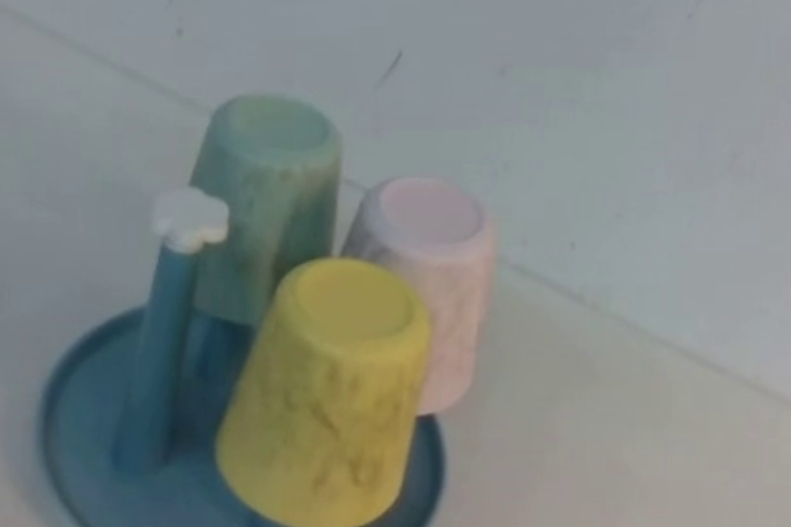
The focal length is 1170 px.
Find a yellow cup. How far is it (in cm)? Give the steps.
Position in the image: (319, 423)
Endpoints: (283, 523), (386, 271)
Apparent size = √((386 - 283)² + (523 - 271)²) = 272 px
True size ≈ 10.2 cm
Depth = focal length · true size / apparent size = 1170 · 10.2 / 272 = 43.9 cm
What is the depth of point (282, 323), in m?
0.415
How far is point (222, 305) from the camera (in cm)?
51.9
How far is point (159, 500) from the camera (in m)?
0.504
